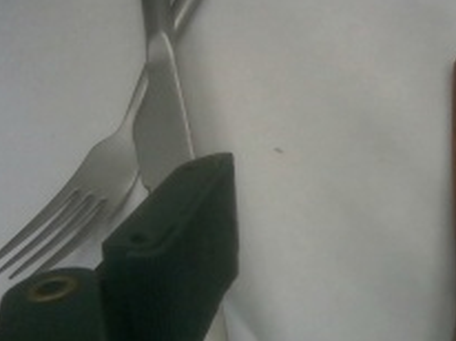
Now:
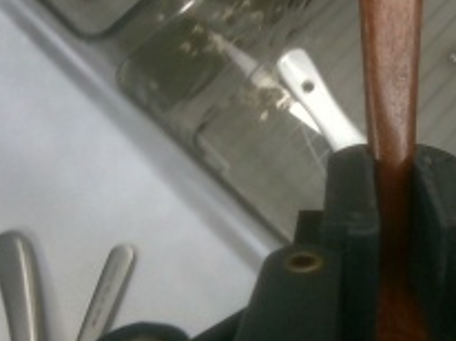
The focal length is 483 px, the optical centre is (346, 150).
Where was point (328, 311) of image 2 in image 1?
on the gripper
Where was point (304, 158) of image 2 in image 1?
out of view
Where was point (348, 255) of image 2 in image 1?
on the gripper
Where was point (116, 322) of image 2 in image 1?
out of view
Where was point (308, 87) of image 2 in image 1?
out of view
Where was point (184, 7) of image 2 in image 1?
out of view
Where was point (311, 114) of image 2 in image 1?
out of view
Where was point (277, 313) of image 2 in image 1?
on the gripper
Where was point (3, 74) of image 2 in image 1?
out of view
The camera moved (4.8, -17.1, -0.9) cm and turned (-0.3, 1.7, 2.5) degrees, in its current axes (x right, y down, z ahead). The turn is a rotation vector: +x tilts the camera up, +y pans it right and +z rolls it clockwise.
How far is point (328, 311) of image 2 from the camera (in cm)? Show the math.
Match in image 1: it moves with the camera, so can't triangulate
Depth by eye ≈ 5.9 cm
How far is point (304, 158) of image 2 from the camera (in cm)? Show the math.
Match in image 1: out of view, so can't triangulate
Depth by eye ≈ 24.3 cm
